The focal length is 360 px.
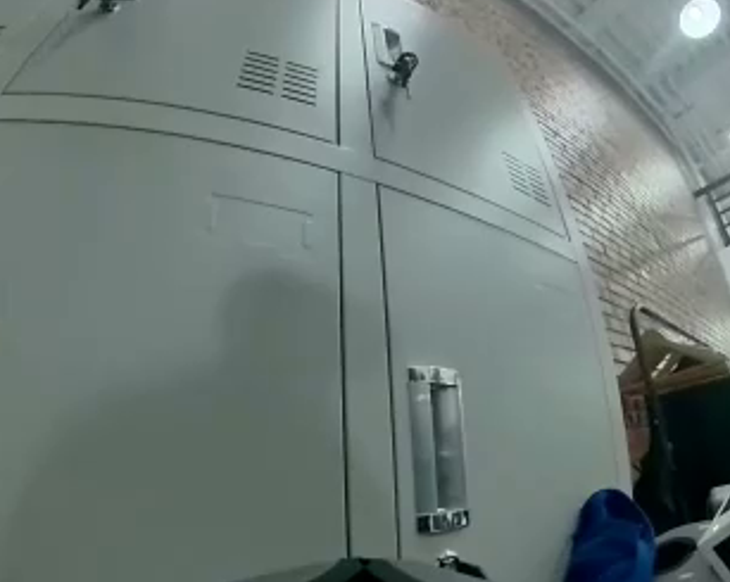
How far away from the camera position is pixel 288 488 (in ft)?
0.53

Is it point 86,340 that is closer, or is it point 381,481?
point 86,340

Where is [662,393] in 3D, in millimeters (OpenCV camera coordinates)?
(842, 238, 815)

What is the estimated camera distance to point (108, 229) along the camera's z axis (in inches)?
7.22

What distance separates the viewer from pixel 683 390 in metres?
0.78

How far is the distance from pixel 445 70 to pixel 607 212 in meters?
2.28

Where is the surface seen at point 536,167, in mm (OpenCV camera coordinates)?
(219, -169, 454)

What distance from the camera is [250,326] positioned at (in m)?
0.19

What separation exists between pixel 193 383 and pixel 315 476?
8.0 centimetres

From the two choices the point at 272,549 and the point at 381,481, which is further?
the point at 381,481

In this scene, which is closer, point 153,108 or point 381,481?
point 381,481

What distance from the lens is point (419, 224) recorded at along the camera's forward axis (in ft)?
0.96

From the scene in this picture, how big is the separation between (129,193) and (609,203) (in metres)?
2.84

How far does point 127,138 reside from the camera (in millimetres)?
215

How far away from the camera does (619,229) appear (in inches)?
86.11

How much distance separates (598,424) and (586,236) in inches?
75.19

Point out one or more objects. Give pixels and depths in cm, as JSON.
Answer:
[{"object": "cloth", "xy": [607, 547], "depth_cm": 19.0}, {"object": "doors", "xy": [150, 357], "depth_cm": 16.3}]

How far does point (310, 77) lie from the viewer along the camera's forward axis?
325 mm
